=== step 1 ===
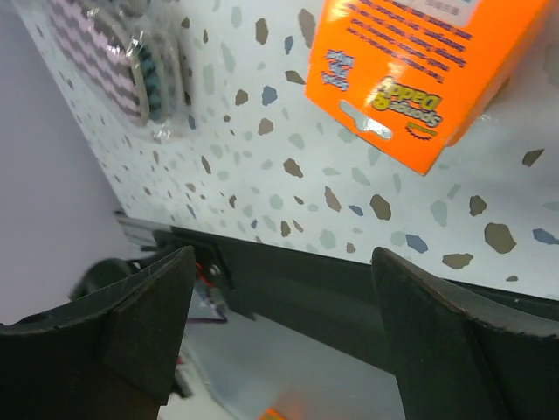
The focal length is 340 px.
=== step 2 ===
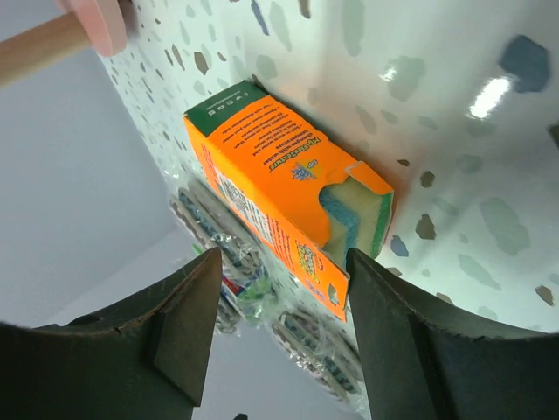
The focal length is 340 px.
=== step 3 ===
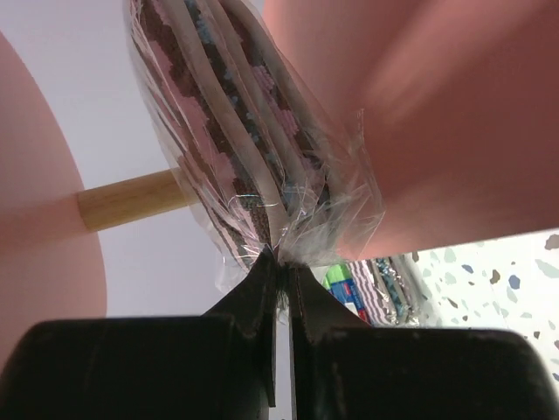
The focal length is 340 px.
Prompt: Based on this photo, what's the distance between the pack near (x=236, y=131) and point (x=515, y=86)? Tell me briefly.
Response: Approximately 9.1 centimetres.

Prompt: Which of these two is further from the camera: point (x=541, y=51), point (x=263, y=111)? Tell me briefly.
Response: point (x=263, y=111)

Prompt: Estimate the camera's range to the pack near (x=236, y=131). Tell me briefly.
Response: I'd say 13.4 centimetres.

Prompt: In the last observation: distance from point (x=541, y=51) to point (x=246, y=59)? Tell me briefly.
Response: ~9.5 centimetres

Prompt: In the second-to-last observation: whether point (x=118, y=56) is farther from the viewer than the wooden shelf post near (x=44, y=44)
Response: yes

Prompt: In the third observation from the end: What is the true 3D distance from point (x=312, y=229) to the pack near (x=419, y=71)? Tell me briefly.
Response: Looks like 18.2 centimetres.

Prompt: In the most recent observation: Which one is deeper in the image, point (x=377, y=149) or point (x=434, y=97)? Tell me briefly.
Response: Point (x=377, y=149), it's more distant.

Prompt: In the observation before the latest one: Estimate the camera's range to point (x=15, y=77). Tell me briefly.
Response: I'd say 30.6 centimetres.

